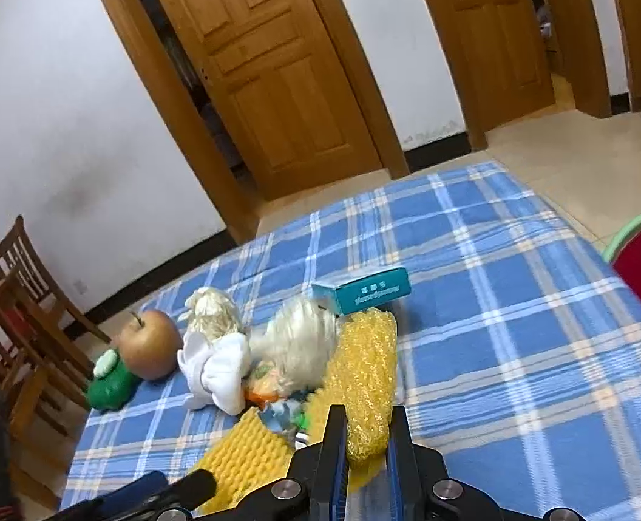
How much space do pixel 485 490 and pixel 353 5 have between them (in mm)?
1800

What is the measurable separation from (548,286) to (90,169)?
6.941 ft

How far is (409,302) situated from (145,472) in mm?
263

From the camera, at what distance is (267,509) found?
6.4cm

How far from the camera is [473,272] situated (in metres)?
0.278

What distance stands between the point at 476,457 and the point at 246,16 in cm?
214.2

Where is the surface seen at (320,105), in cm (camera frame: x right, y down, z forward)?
(-1.8, -83.9, 191.8)

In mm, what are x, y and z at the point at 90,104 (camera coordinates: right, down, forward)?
(-1184, -834, 1533)

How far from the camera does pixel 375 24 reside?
4.806ft

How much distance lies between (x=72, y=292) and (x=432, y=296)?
251.6cm

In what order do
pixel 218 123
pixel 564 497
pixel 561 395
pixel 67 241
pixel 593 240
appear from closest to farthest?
1. pixel 564 497
2. pixel 561 395
3. pixel 593 240
4. pixel 67 241
5. pixel 218 123

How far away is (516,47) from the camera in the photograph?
5.907 ft

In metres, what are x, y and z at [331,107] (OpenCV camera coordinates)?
(0.036, -0.826, 1.903)

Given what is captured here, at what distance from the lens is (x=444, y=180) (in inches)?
16.25

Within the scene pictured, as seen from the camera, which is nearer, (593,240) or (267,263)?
(267,263)

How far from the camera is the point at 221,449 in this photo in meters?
0.216

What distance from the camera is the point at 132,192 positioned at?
5.973ft

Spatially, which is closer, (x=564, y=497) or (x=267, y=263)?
(x=564, y=497)

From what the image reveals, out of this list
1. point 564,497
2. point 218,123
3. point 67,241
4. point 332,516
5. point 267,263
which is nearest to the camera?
point 332,516

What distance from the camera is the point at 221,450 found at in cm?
21.5

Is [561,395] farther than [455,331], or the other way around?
[455,331]

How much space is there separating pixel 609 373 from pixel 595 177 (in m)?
1.483

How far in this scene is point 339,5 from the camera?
142.7 cm
